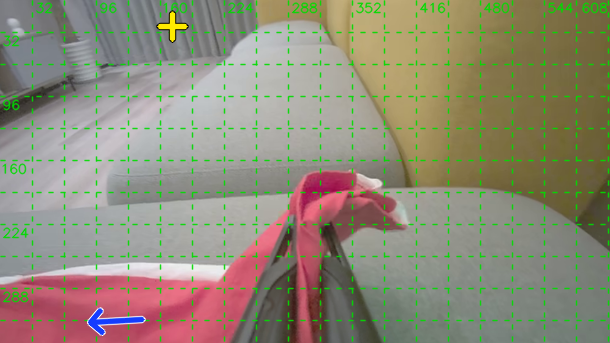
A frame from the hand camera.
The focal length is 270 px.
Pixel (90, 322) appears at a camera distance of 0.148 metres.
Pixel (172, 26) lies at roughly 3.225 metres from the camera.
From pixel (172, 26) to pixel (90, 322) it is 3.794 metres.
